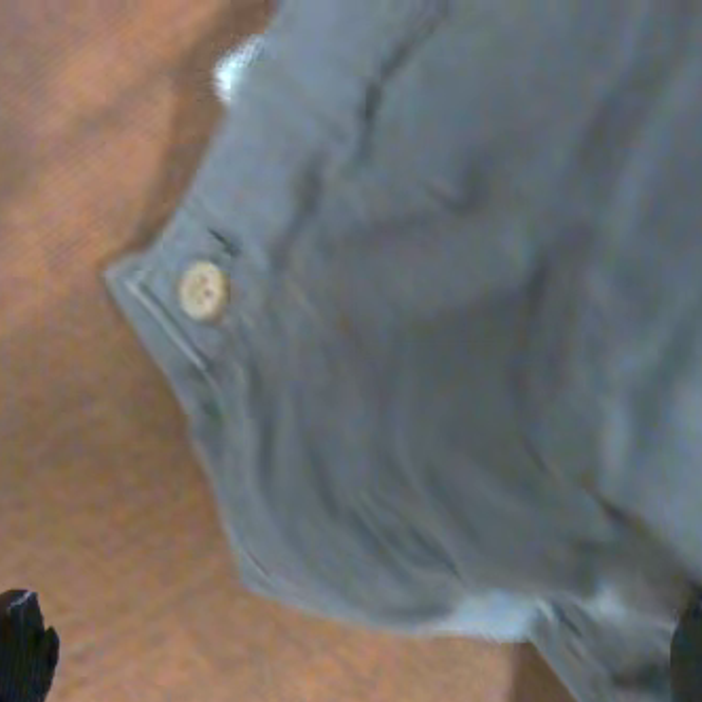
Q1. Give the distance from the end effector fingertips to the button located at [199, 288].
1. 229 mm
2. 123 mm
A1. 2.

